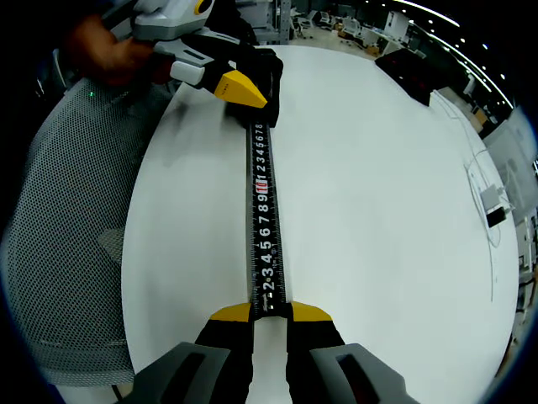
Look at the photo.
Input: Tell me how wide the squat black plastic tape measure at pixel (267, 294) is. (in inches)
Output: ~0.9in
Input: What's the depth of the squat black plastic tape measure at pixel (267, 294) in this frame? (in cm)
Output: ~10.8cm
